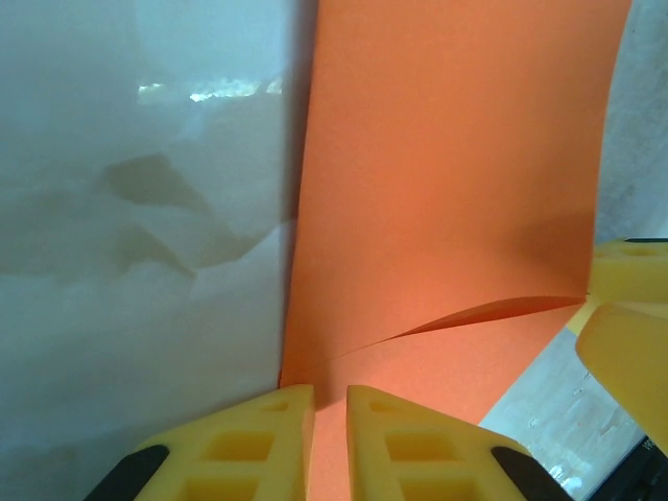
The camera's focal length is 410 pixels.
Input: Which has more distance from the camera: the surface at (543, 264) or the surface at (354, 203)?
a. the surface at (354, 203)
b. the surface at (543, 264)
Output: b.
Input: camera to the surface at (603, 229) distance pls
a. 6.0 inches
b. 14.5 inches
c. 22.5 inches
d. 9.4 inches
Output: a.
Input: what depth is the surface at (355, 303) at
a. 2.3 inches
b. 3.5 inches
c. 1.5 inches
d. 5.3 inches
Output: b.
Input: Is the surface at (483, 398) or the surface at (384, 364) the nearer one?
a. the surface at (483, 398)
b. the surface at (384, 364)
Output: b.
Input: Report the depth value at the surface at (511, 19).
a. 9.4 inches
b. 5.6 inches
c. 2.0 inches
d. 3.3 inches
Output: d.
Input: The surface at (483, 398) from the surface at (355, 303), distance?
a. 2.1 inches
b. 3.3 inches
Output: b.
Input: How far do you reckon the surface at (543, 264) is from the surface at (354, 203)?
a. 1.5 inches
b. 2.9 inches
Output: b.
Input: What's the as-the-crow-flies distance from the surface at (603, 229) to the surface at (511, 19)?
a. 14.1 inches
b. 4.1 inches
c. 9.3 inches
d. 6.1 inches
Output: b.
